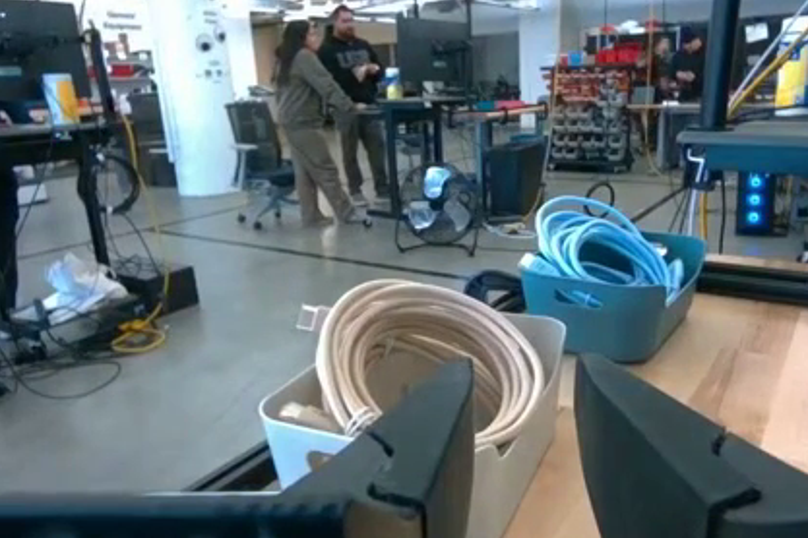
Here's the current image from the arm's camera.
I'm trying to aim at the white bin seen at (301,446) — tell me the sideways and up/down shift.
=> 9.6 cm left, 14.3 cm down
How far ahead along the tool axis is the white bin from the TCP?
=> ~17.9 cm
